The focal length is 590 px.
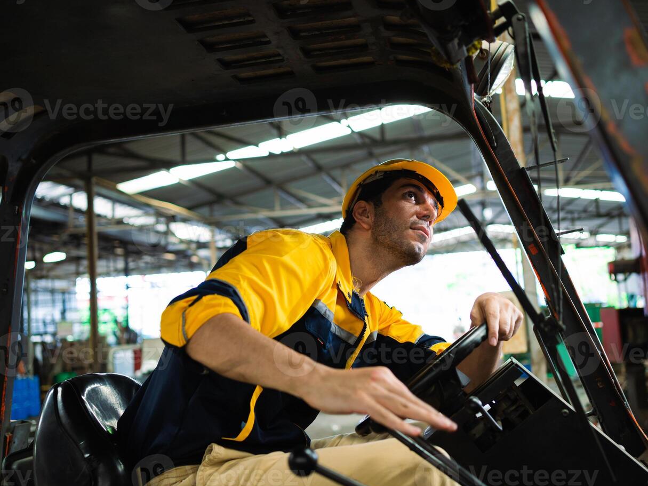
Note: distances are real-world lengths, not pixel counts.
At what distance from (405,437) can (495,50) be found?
1101 millimetres

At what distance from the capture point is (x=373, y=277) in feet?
7.67

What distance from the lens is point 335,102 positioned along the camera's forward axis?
2.14 metres

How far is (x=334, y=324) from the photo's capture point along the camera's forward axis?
6.95ft

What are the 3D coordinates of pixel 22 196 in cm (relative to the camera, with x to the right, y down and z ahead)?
(-115, -18, 229)

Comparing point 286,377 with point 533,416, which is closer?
point 286,377

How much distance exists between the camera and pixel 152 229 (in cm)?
1770

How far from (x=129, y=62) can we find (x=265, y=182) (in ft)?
44.8

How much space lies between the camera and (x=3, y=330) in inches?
86.1

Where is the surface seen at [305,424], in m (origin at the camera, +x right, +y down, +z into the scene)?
(-0.07, 0.67, 2.17)

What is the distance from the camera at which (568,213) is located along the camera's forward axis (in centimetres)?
2408

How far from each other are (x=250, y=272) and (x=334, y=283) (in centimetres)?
52

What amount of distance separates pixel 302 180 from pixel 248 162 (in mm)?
2900

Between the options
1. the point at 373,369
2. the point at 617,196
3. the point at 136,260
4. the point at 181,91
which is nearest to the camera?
the point at 373,369

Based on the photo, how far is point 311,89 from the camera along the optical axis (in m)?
2.13

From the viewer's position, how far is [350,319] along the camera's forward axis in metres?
2.23

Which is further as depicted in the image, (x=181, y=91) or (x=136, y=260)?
(x=136, y=260)

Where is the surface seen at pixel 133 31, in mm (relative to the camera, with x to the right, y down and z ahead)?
(-554, -614, 1745)

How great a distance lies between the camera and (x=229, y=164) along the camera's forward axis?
13.3 metres

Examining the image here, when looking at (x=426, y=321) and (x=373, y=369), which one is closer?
(x=373, y=369)

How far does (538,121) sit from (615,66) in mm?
13138

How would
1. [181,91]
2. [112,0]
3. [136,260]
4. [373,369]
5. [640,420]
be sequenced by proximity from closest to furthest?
[373,369] → [112,0] → [181,91] → [640,420] → [136,260]

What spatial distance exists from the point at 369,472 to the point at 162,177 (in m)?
12.9
